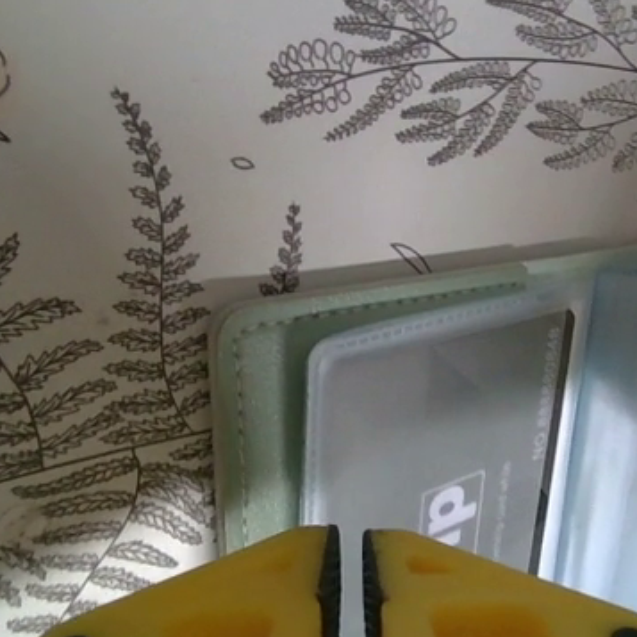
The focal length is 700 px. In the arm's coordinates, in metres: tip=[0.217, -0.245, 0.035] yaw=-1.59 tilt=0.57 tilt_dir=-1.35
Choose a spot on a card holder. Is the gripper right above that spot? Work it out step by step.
Card holder: at (259, 413)
Where the gripper would land: (283, 487)
Offset right in the image ≈ -0.003 m
Offset up in the image ≈ 0.014 m
Image right, in the arm's axes = (cos(yaw), sin(yaw)) = (cos(-1.59), sin(-1.59)) = (-0.019, -1.000)
Image up, in the arm's axes = (-sin(yaw), cos(yaw)) = (1.000, -0.019)
Move = offset right × image right + offset up × image up = -0.003 × (-0.019, -1.000) + 0.014 × (1.000, -0.019) = (0.014, 0.003) m
Goal = tip + move = (0.217, -0.245) + (0.014, 0.003) = (0.231, -0.242) m
Distance to move = √(0.014² + 0.003²) = 0.014 m
Lined up (within 0.02 m)? 0.014 < 0.02, so yes
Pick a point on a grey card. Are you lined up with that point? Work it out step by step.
Grey card: at (450, 430)
Where the gripper would land: (283, 487)
Offset right in the image ≈ 0.033 m
Offset up in the image ≈ 0.001 m
Image right, in the arm's axes = (cos(yaw), sin(yaw)) = (cos(-1.59), sin(-1.59)) = (-0.019, -1.000)
Image up, in the arm's axes = (-sin(yaw), cos(yaw)) = (1.000, -0.019)
Move = offset right × image right + offset up × image up = 0.033 × (-0.019, -1.000) + 0.001 × (1.000, -0.019) = (0.000, -0.033) m
Goal = tip + move = (0.217, -0.245) + (0.000, -0.033) = (0.217, -0.278) m
Distance to move = √(0.000² + (-0.033)²) = 0.033 m
Lined up (within 0.02 m)? 0.033 ≥ 0.02, so no
